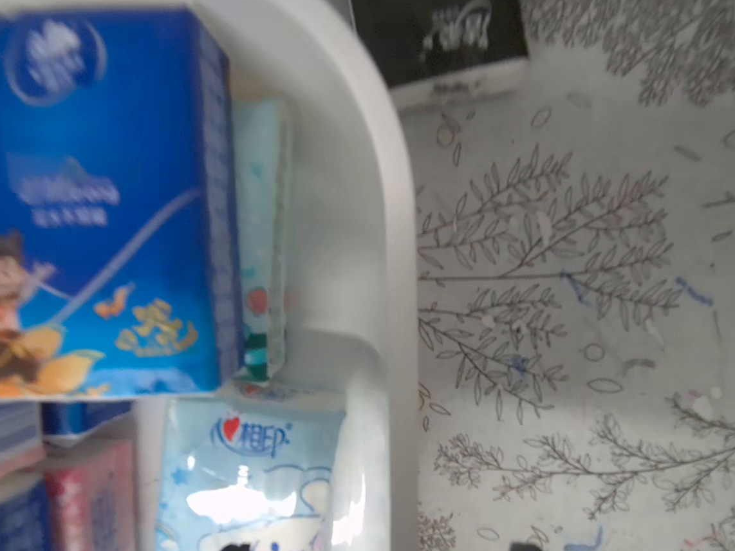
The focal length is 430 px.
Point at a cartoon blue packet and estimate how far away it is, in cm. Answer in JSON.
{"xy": [250, 443], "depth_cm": 12.5}
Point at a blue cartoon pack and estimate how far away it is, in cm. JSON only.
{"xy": [91, 92], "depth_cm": 8.5}
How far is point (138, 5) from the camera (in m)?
0.085
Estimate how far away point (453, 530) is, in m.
0.155
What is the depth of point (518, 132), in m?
0.138
